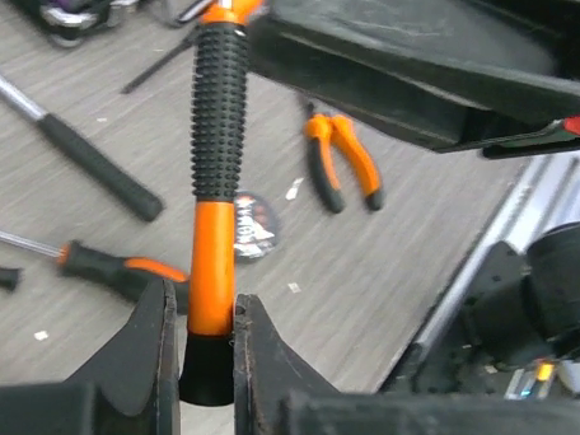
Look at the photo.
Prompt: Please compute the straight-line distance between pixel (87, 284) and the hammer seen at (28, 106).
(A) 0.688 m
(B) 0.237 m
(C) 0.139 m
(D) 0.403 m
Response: (C) 0.139 m

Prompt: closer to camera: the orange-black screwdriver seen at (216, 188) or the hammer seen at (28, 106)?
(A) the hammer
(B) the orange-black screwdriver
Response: (B) the orange-black screwdriver

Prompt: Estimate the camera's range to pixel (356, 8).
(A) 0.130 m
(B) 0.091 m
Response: (A) 0.130 m

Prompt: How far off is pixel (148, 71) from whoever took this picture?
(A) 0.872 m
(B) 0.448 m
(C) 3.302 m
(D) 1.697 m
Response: (B) 0.448 m

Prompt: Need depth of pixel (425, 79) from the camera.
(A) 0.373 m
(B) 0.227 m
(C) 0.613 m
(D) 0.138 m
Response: (D) 0.138 m

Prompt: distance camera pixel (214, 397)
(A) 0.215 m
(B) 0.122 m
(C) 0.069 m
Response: (B) 0.122 m

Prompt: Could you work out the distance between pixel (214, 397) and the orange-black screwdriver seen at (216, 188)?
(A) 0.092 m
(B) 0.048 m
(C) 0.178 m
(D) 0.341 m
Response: (B) 0.048 m

